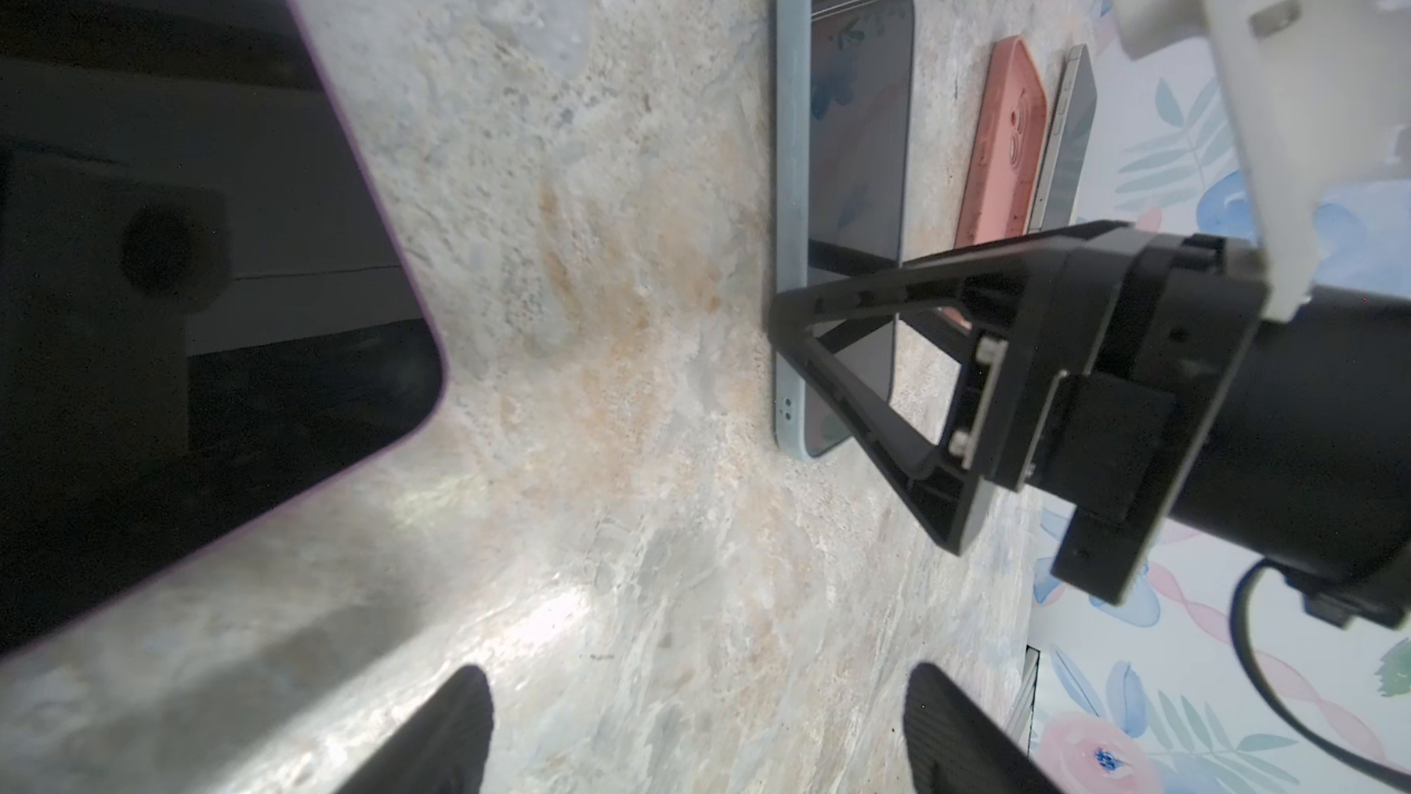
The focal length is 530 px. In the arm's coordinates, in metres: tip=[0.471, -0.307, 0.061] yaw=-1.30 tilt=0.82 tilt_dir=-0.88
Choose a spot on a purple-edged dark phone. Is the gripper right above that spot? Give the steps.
Purple-edged dark phone: at (161, 275)
Spot straight below the gripper: (559, 594)
Error right in the image ≈ -0.059 m
Error up in the image ≈ 0.068 m
Image right, in the arm's axes = (cos(yaw), sin(yaw)) = (cos(-1.30), sin(-1.30)) = (0.267, -0.964)
Image up, in the arm's axes = (-sin(yaw), cos(yaw)) = (0.964, 0.267)
Move = error right · image right + error up · image up = -0.059 · (0.267, -0.964) + 0.068 · (0.964, 0.267) = (0.050, 0.075) m
New position = tip + move = (0.471, -0.307) + (0.050, 0.075) = (0.521, -0.232) m
Distance to move = √(0.050² + 0.075²) = 0.090 m
Lined up (within 0.02 m)? 0.090 ≥ 0.02, so no
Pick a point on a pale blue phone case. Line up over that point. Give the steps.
Pale blue phone case: at (850, 193)
Spot straight below the gripper: (559, 594)
Error right in the image ≈ 0.106 m
Error up in the image ≈ 0.098 m
Image right, in the arm's axes = (cos(yaw), sin(yaw)) = (cos(-1.30), sin(-1.30)) = (0.267, -0.964)
Image up, in the arm's axes = (-sin(yaw), cos(yaw)) = (0.964, 0.267)
Move = error right · image right + error up · image up = 0.106 · (0.267, -0.964) + 0.098 · (0.964, 0.267) = (0.123, -0.076) m
New position = tip + move = (0.471, -0.307) + (0.123, -0.076) = (0.594, -0.383) m
Distance to move = √(0.123² + (-0.076)²) = 0.145 m
Lined up already (within 0.02 m)? 0.145 ≥ 0.02, so no
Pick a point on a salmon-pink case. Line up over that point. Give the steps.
Salmon-pink case: at (1007, 143)
Spot straight below the gripper: (559, 594)
Error right in the image ≈ 0.289 m
Error up in the image ≈ 0.147 m
Image right, in the arm's axes = (cos(yaw), sin(yaw)) = (cos(-1.30), sin(-1.30)) = (0.267, -0.964)
Image up, in the arm's axes = (-sin(yaw), cos(yaw)) = (0.964, 0.267)
Move = error right · image right + error up · image up = 0.289 · (0.267, -0.964) + 0.147 · (0.964, 0.267) = (0.219, -0.239) m
New position = tip + move = (0.471, -0.307) + (0.219, -0.239) = (0.690, -0.546) m
Distance to move = √(0.219² + (-0.239)²) = 0.324 m
Lined up already (within 0.02 m)? 0.324 ≥ 0.02, so no
